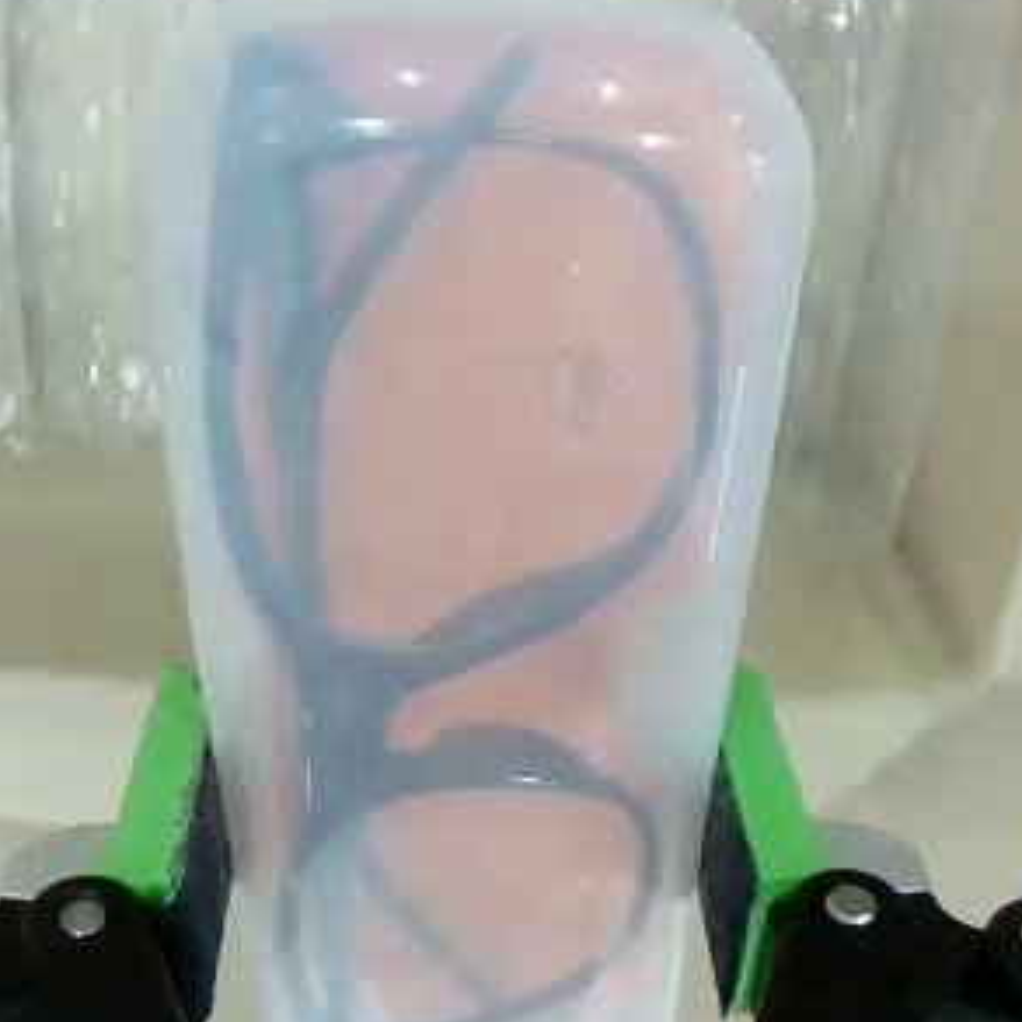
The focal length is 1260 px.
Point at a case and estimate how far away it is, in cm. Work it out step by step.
Position in the image: (476, 570)
Edges: (178, 536), (745, 607)
Apparent span = sqrt((745 - 178)^2 + (607 - 536)^2) = 571 px
Real span: about 5.8 cm
Distance from the camera = focal length * real span / apparent span = 1260 * 5.8 / 571 = 12.8 cm
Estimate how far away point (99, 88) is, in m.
0.275
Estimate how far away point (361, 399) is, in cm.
11.2
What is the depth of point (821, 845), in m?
0.118
